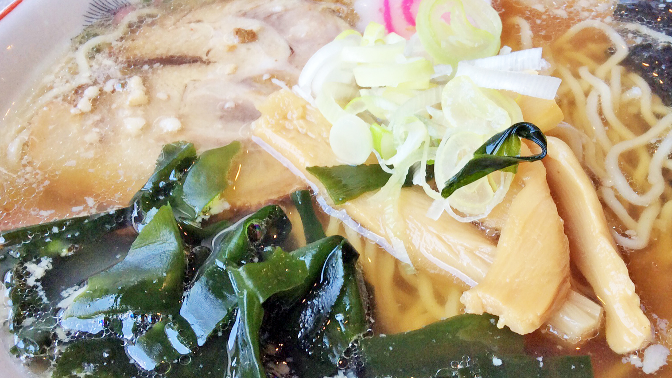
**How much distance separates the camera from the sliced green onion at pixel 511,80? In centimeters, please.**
16.5 cm.

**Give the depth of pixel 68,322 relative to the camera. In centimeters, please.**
15.2 cm.

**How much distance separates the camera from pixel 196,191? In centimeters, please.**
17.1 cm.

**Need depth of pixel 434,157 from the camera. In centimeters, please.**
16.5 cm.

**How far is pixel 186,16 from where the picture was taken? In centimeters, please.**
21.8 cm.

